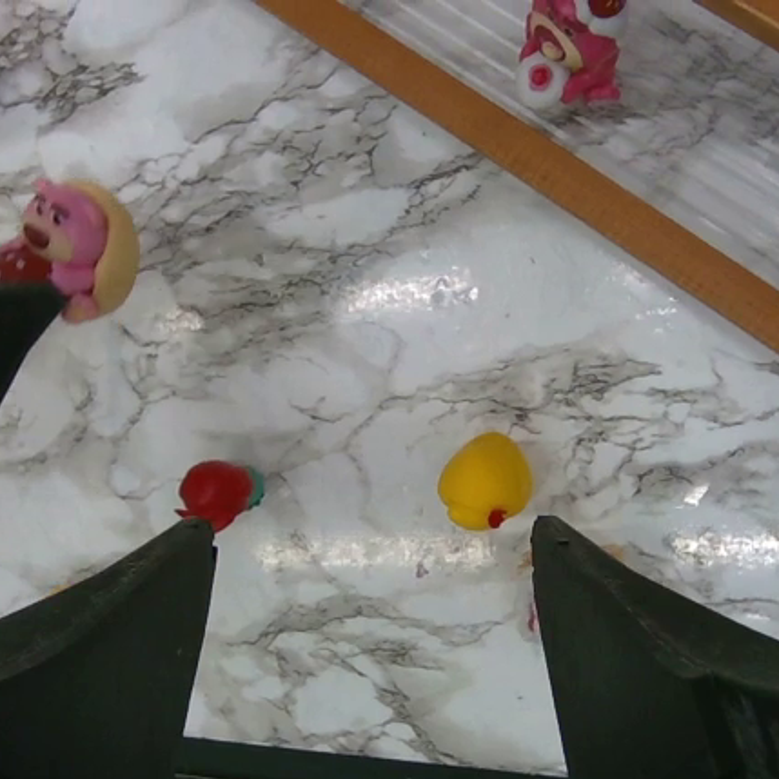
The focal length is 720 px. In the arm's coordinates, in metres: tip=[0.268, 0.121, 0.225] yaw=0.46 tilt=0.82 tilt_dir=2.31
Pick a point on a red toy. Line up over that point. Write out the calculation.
Red toy: pixel (218, 489)
Spot straight below the gripper: (495, 449)
Error right in the picture ≈ -0.134 m
Error up in the picture ≈ -0.022 m
Picture right, in the arm's axes = (cos(yaw), sin(yaw)) = (cos(0.46), sin(0.46)) = (0.896, 0.444)
Picture up, in the arm's axes = (-sin(yaw), cos(yaw)) = (-0.444, 0.896)
Move = error right × picture right + error up × picture up = -0.134 × (0.896, 0.444) + (-0.022) × (-0.444, 0.896) = (-0.110, -0.079) m
Goal = tip + move = (0.268, 0.121) + (-0.110, -0.079) = (0.158, 0.042) m
Length of the move = √((-0.110)² + (-0.079)²) = 0.135 m
Lined up already (within 0.02 m)? 0.135 ≥ 0.02, so no
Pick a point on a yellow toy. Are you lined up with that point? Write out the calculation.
Yellow toy: pixel (485, 482)
Spot straight below the gripper: (495, 449)
Error right in the picture ≈ -0.002 m
Error up in the picture ≈ -0.013 m
Picture right, in the arm's axes = (cos(yaw), sin(yaw)) = (cos(0.46), sin(0.46)) = (0.896, 0.444)
Picture up, in the arm's axes = (-sin(yaw), cos(yaw)) = (-0.444, 0.896)
Move = error right × picture right + error up × picture up = -0.002 × (0.896, 0.444) + (-0.013) × (-0.444, 0.896) = (0.004, -0.013) m
Goal = tip + move = (0.268, 0.121) + (0.004, -0.013) = (0.272, 0.108) m
Length of the move = √(0.004² + (-0.013)²) = 0.014 m
Lined up (within 0.02 m)? 0.014 < 0.02, so yes
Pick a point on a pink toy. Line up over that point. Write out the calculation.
Pink toy: pixel (569, 55)
Spot straight below the gripper: (495, 449)
Error right in the picture ≈ 0.032 m
Error up in the picture ≈ 0.152 m
Picture right, in the arm's axes = (cos(yaw), sin(yaw)) = (cos(0.46), sin(0.46)) = (0.896, 0.444)
Picture up, in the arm's axes = (-sin(yaw), cos(yaw)) = (-0.444, 0.896)
Move = error right × picture right + error up × picture up = 0.032 × (0.896, 0.444) + 0.152 × (-0.444, 0.896) = (-0.039, 0.150) m
Goal = tip + move = (0.268, 0.121) + (-0.039, 0.150) = (0.229, 0.271) m
Length of the move = √((-0.039)² + 0.150²) = 0.155 m
Lined up already (within 0.02 m)? 0.155 ≥ 0.02, so no
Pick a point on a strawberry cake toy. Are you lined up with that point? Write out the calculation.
Strawberry cake toy: pixel (77, 244)
Spot straight below the gripper: (495, 449)
Error right in the picture ≈ -0.170 m
Error up in the picture ≈ 0.090 m
Picture right, in the arm's axes = (cos(yaw), sin(yaw)) = (cos(0.46), sin(0.46)) = (0.896, 0.444)
Picture up, in the arm's axes = (-sin(yaw), cos(yaw)) = (-0.444, 0.896)
Move = error right × picture right + error up × picture up = -0.170 × (0.896, 0.444) + 0.090 × (-0.444, 0.896) = (-0.192, 0.005) m
Goal = tip + move = (0.268, 0.121) + (-0.192, 0.005) = (0.076, 0.126) m
Length of the move = √((-0.192)² + 0.005²) = 0.192 m
Lined up (within 0.02 m)? 0.192 ≥ 0.02, so no
